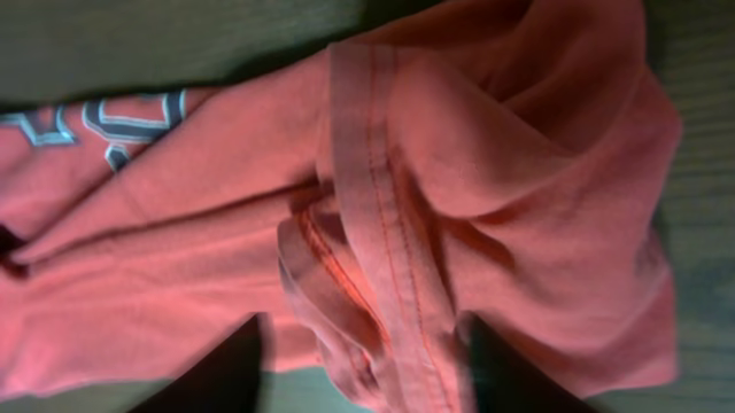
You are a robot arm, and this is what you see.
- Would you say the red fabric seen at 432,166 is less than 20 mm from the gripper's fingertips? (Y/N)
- N
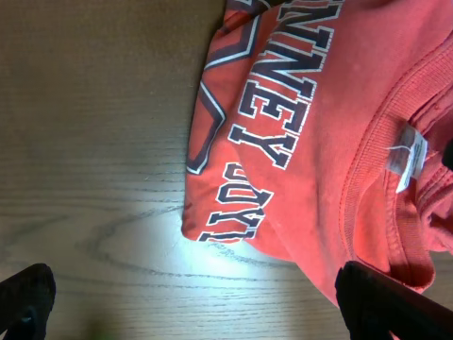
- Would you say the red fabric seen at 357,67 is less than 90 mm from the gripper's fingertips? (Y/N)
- N
